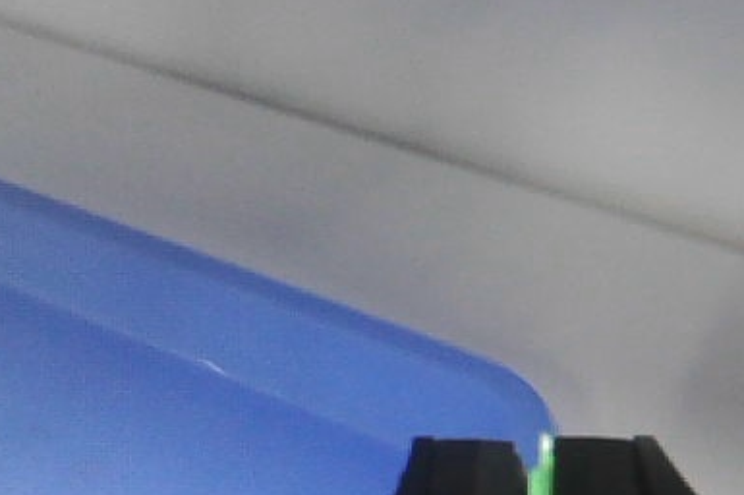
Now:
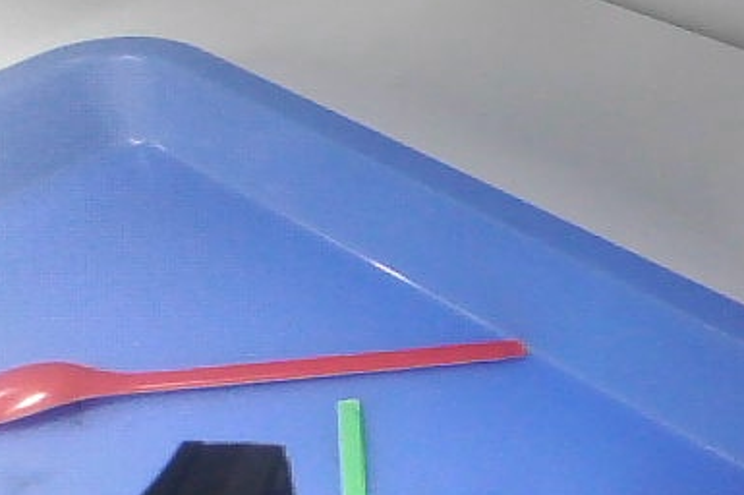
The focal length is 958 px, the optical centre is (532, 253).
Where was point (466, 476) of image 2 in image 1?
[118, 445]
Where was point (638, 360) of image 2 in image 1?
[265, 353]
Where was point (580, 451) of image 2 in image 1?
[215, 422]
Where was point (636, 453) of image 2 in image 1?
[260, 420]
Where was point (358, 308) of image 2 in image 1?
[41, 338]
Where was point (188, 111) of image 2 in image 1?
out of view
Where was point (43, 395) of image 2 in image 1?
out of view
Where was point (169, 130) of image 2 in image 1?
out of view
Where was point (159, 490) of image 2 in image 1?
on the gripper
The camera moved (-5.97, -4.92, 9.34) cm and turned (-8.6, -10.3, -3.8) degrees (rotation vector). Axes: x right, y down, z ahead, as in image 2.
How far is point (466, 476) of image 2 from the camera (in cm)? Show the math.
Match in image 1: (118, 445)
Lens distortion: small
Corrected for the turn = (118, 445) rotated by (8.6, 10.3, 3.8) degrees = (308, 272)
Disparity in y = 272 - 476 = -204 px
Pixels from centre = 272 - 253 = 19 px
Depth = (focal length × move down - pixels from centre × move ahead) / disparity = (958 × (-4.92) - 19 × 9.34) / (-204) = (-4713.36 - 177.46) / (-204) = -4890.82 / (-204) = 24.0 cm
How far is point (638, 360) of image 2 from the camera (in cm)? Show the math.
Match in image 1: (265, 353)
Lens distortion: small
Corrected for the turn = (265, 353) rotated by (8.6, 10.3, 3.8) degrees = (443, 196)
Disparity in x = 443 - 638 = -195 px
Pixels from centre = 443 - 532 = -89 px
Depth = (focal length × move right - pixels from centre × move ahead) / disparity = (958 × (-5.97) - (-89) × 9.34) / (-195) = (-5719.26 - (-831.26)) / (-195) = -4888 / (-195) = 25.1 cm
